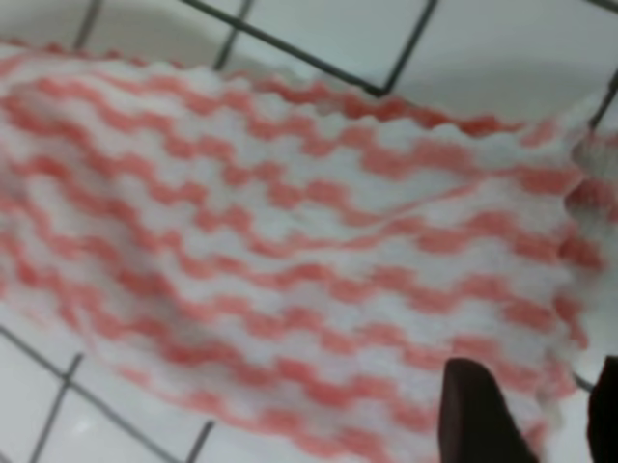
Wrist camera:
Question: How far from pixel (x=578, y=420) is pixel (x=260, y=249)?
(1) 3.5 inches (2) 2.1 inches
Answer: 1

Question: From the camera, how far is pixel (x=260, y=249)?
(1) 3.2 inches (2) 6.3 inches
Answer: 2

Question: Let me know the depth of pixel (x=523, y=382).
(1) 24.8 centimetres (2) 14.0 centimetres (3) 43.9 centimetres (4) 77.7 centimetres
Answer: 2

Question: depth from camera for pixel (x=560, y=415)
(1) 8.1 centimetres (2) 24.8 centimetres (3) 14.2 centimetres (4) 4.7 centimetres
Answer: 3

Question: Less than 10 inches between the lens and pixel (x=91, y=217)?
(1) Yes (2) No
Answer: 1

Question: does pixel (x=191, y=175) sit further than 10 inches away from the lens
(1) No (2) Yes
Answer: 1

